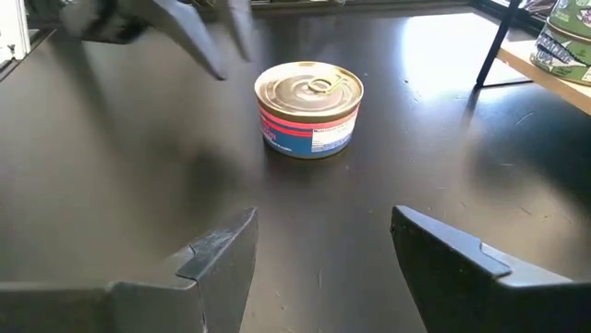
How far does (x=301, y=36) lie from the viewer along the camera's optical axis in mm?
437

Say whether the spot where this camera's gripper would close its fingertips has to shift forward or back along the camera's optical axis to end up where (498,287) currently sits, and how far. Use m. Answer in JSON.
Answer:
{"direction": "back", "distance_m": 0.052}

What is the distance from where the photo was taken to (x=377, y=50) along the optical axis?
1.327ft

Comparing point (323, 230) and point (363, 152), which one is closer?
point (323, 230)

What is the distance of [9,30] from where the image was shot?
0.365 metres

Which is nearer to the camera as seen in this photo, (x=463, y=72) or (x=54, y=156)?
(x=54, y=156)

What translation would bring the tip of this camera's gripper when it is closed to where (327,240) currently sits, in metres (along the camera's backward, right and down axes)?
(-0.077, 0.005, 0.026)

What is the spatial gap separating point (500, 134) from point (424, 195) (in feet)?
0.388

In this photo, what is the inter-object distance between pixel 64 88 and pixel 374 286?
36.2cm

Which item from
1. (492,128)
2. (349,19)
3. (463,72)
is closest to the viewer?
(492,128)

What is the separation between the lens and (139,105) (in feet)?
0.961

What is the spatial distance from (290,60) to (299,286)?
29.0 cm

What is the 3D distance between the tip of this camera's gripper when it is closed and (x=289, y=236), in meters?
0.084

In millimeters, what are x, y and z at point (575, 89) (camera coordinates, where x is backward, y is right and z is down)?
(-245, 225, -65)

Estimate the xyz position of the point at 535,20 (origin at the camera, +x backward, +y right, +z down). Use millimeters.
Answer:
(-470, 368, -232)

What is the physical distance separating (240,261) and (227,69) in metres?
0.316

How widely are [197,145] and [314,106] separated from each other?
105mm

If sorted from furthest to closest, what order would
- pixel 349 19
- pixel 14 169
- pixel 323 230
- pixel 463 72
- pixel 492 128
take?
1. pixel 349 19
2. pixel 463 72
3. pixel 492 128
4. pixel 14 169
5. pixel 323 230

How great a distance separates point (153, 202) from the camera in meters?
0.205

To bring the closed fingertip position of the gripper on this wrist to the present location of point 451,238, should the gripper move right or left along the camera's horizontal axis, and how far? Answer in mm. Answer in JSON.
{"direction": "right", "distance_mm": 28}

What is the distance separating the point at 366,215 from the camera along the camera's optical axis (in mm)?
200

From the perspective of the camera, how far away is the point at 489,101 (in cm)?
31.3

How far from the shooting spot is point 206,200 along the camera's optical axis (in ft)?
0.680

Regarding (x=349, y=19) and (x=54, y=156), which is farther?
(x=349, y=19)

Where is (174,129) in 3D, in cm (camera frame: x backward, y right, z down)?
(-26.6, -11.2, -3.5)

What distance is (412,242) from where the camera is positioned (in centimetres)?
9.0

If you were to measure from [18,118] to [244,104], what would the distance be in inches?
8.11
